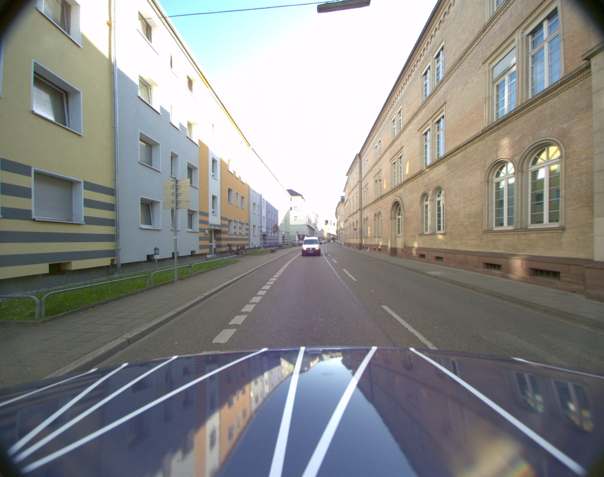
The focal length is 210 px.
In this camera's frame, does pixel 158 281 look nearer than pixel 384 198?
Yes

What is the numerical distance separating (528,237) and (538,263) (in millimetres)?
901

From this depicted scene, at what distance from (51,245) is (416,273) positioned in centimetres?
1327

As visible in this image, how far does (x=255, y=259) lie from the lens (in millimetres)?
16465

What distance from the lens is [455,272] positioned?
9.90 m

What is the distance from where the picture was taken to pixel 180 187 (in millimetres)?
7040

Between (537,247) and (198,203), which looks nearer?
(537,247)

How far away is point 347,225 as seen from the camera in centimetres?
4659

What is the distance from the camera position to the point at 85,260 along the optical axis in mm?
6749

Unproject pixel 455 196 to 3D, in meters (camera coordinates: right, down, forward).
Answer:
(7.59, -2.20, 10.60)

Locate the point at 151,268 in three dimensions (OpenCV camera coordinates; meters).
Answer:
(-6.99, 1.29, 9.79)

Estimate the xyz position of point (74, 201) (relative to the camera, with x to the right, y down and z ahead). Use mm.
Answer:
(-7105, -1233, 6579)

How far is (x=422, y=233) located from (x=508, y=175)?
6.31 m

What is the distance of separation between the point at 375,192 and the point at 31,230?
82.4 feet

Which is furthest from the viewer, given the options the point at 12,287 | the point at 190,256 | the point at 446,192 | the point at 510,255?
the point at 190,256

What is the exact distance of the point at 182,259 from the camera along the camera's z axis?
12.2 meters

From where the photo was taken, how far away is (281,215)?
41585 millimetres

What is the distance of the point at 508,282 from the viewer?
24.6 feet

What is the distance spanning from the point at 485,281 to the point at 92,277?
1401 centimetres

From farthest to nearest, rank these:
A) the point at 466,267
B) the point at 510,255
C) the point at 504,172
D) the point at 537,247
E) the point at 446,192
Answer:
the point at 446,192, the point at 466,267, the point at 504,172, the point at 510,255, the point at 537,247

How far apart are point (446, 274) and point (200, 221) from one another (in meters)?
14.1

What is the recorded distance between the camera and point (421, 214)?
13.9 metres

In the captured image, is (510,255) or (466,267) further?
(466,267)
